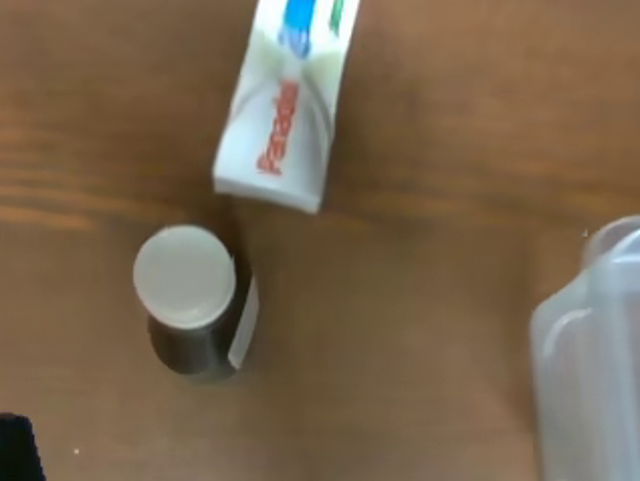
Would a gripper entering from the right border of the photo reach the white cap located at 182,271 sooner than one entering from the left border?
[1] no
[2] yes
1
To blur out the white cap located at 182,271 for privacy, which half of the image can stay sharp, right or left?
[1] right
[2] left
1
